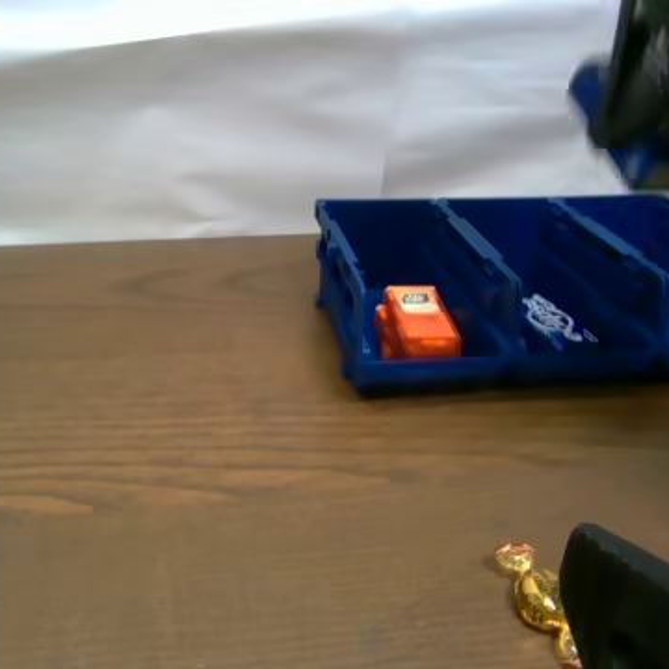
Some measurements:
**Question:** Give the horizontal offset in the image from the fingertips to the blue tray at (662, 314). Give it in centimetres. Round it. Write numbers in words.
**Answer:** twenty-four centimetres to the right

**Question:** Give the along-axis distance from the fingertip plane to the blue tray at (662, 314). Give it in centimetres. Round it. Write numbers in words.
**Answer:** twenty-nine centimetres

